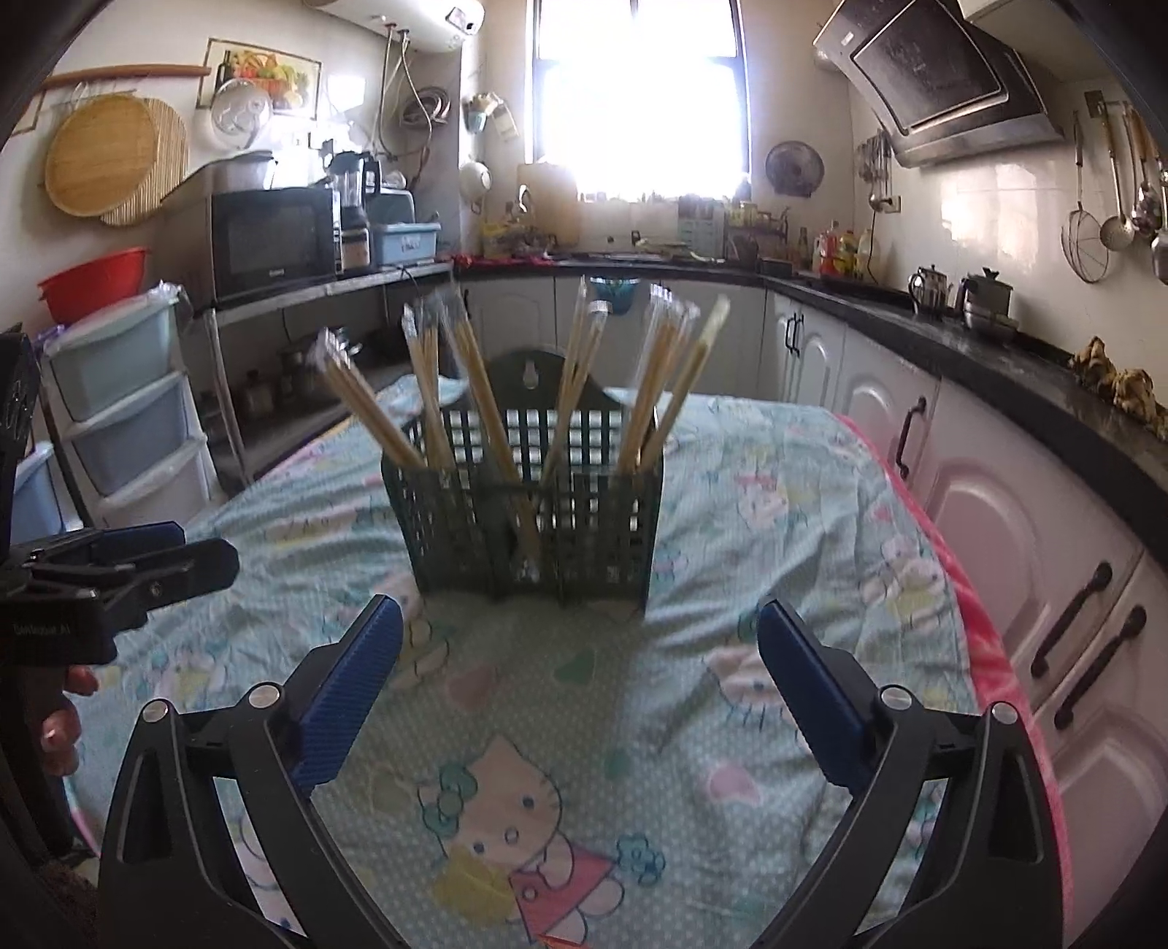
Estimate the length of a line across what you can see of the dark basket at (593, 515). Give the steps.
Physical size ≈ 17.4 cm
Edges: (513, 593), (531, 350)
Size in the image = √((531 − 513)² + (593 − 350)²) = 244 px
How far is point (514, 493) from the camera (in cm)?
27.3
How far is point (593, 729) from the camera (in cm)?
22.3
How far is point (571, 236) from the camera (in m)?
1.999
